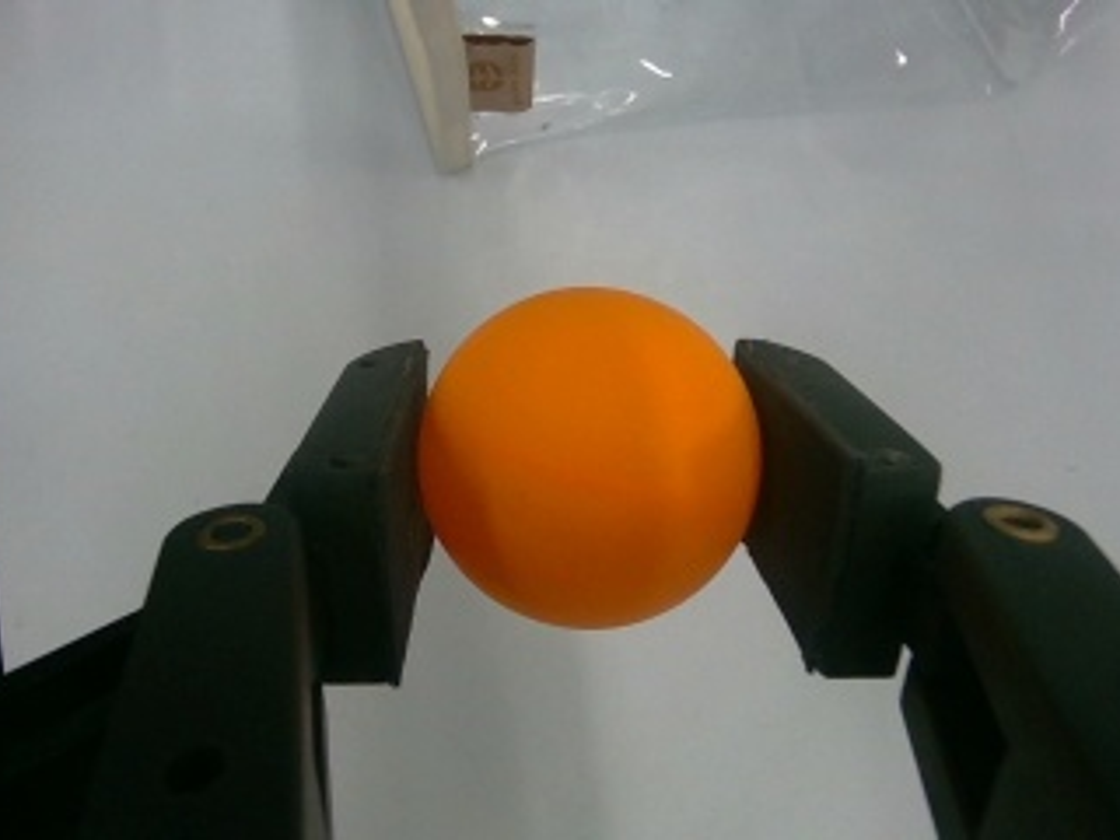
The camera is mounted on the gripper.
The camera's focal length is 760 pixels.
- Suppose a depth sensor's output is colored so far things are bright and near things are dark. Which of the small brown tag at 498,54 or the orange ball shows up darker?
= the orange ball
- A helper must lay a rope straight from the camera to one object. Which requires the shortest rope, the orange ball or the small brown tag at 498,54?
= the orange ball
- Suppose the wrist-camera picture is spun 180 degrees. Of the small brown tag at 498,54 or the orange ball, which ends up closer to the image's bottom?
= the small brown tag
